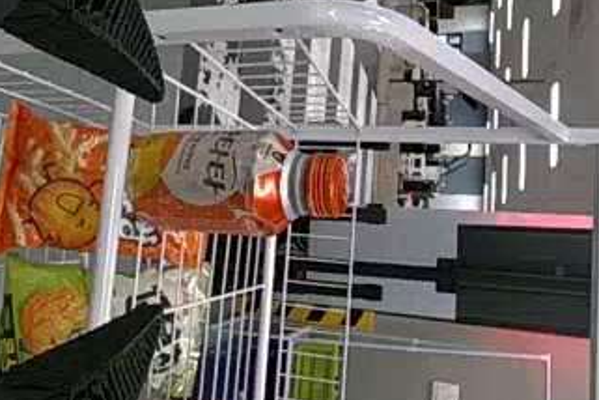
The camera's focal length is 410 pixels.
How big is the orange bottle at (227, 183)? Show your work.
True span: about 13.4 cm
Opposite edges: (129, 183), (348, 183)
Apparent span = 348 - 129 = 219 px
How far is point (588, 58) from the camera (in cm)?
440.4
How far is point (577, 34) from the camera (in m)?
4.79
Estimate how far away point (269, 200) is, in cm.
22.7
